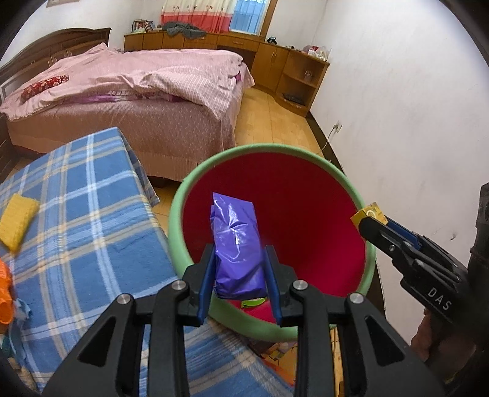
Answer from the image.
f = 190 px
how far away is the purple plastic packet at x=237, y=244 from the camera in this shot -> Around 11.2 centimeters
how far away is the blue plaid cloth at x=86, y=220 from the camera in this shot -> Around 15.1 centimeters
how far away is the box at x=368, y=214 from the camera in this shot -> Around 13.9 centimeters
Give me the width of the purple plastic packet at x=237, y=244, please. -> Around 3.0 centimeters
